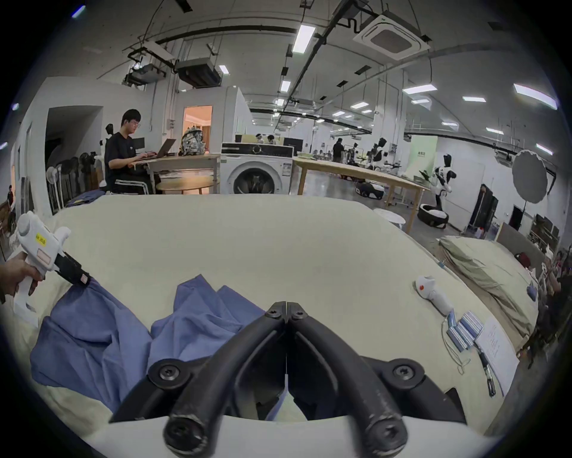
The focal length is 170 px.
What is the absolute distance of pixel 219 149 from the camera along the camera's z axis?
17.672 ft

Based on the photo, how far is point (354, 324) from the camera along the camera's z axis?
0.836ft

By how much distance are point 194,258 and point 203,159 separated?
124.5 centimetres

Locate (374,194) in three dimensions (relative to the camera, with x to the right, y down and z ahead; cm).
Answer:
(216.9, -83.9, 371.6)

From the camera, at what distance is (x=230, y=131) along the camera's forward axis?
5188mm

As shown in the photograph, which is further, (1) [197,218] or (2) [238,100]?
(2) [238,100]

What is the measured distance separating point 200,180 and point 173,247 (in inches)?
58.92

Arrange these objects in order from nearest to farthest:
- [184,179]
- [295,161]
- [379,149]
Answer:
1. [295,161]
2. [184,179]
3. [379,149]

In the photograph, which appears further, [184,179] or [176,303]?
[184,179]

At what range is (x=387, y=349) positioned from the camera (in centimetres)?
20.2

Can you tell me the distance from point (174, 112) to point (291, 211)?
6.85 meters

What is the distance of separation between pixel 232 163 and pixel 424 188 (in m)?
2.12

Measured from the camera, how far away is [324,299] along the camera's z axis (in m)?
0.31

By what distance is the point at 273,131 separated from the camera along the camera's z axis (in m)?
7.08

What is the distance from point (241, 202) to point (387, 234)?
649 millimetres

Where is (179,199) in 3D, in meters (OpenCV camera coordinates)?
(-0.536, -0.151, 0.740)

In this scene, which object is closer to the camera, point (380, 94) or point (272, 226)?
point (272, 226)

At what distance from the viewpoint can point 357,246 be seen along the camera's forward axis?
1.652ft

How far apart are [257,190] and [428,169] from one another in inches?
176.45

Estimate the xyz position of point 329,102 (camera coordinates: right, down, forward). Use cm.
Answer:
(208.0, -609.9, 652.7)

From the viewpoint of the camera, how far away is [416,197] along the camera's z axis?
1701mm

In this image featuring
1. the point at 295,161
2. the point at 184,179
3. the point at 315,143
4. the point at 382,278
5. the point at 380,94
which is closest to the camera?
the point at 382,278

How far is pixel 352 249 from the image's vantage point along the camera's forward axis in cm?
48.1
